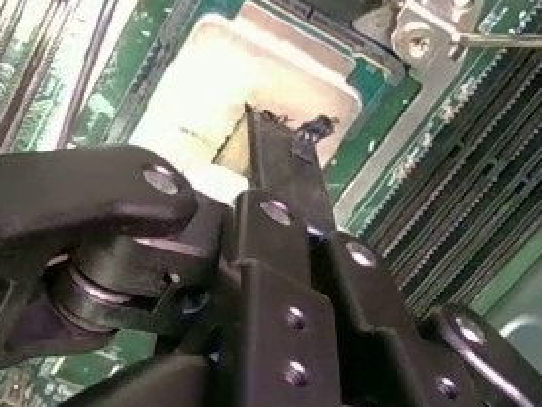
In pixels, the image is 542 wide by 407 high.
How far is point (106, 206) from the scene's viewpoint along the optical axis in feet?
0.33

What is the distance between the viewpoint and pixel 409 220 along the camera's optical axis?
198mm

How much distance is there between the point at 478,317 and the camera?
0.13m

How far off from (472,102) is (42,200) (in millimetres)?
121

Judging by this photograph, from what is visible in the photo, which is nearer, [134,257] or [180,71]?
[134,257]

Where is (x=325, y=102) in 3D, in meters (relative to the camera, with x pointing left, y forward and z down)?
(-0.012, 0.173, -0.022)

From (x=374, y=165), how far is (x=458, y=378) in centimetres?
9.5

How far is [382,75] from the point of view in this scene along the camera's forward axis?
0.572 ft

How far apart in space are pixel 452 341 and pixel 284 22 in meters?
0.08

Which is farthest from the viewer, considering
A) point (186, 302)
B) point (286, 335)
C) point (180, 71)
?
point (180, 71)

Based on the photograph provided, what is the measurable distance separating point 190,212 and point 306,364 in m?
0.04

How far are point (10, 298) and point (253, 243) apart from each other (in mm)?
34

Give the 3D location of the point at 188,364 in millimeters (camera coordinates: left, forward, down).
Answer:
(9, 85, 18)

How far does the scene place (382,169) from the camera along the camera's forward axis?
0.19 metres

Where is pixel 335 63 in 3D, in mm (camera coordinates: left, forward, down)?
(-14, 171, -30)

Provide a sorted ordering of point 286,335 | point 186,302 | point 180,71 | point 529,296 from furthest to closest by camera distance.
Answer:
point 529,296 > point 180,71 > point 186,302 > point 286,335

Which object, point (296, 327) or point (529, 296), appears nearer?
point (296, 327)

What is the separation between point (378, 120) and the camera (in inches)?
7.27

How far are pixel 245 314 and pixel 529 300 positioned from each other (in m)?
0.14

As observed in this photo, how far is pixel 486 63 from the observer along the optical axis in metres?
0.18

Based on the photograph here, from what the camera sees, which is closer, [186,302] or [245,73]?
[186,302]

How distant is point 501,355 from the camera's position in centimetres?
11.9

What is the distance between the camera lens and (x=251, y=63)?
6.58 inches
